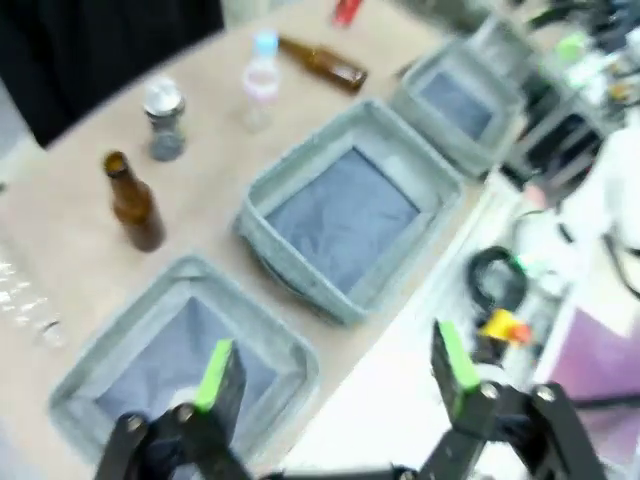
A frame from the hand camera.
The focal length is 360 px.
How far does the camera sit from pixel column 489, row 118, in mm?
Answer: Estimated at 740 mm.
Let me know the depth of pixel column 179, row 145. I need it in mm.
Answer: The depth is 509 mm.
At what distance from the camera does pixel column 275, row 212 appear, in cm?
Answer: Pixel column 275, row 212 sits about 52.5 cm away.
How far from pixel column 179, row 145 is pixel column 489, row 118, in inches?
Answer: 26.1 in
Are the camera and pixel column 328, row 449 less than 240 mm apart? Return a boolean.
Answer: False
